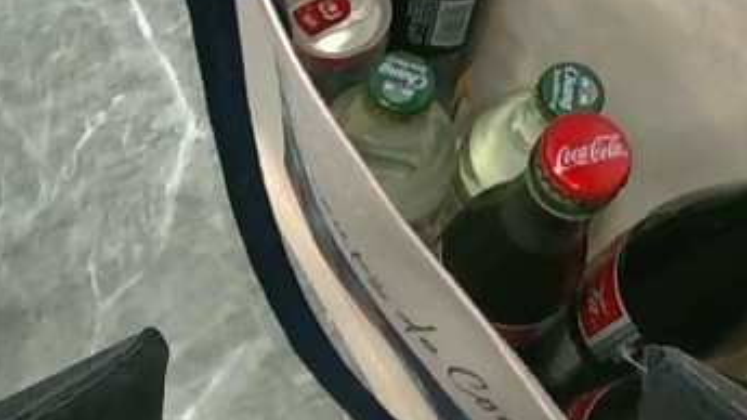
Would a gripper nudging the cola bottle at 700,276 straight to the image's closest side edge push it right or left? right
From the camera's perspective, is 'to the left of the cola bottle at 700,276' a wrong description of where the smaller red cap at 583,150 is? no
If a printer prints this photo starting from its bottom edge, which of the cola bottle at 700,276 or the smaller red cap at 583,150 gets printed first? the cola bottle
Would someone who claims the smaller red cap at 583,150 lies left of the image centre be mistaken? yes
